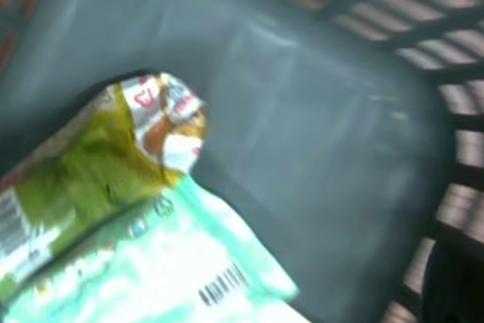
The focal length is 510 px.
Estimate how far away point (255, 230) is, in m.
0.270
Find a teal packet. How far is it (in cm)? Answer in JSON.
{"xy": [172, 272], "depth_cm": 24.3}
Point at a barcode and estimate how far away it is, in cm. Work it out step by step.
Position in the image: (231, 280)
Endpoints: (203, 302), (243, 272)
Apparent span = √((243 − 203)² + (302 − 272)²) = 50 px
Real span ≈ 2.4 cm
Distance from the camera = focal length × real span ÷ apparent span = 510 × 2.4 ÷ 50 = 24.5 cm
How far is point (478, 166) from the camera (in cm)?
23.4
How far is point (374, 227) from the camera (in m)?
0.268
